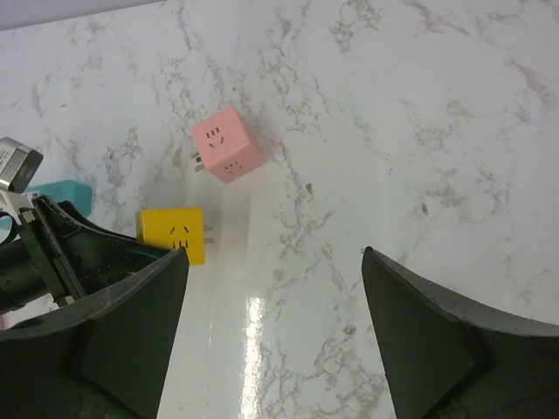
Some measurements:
Depth reading at the surface at (x=441, y=375) in inches?
Answer:
about 3.1in
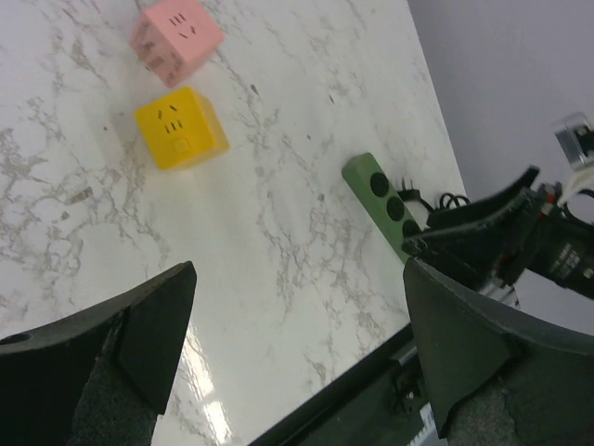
Depth reading at the surface at (x=321, y=114) in inches?
Answer:
about 20.3in
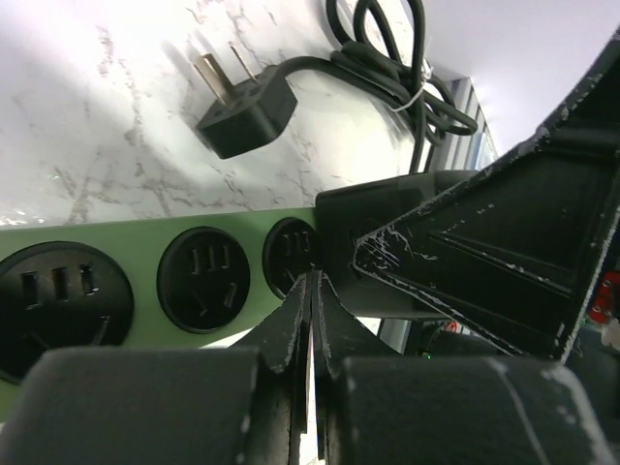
Depth reading at the surface at (x=545, y=319) in inches?
Answer:
about 4.3in
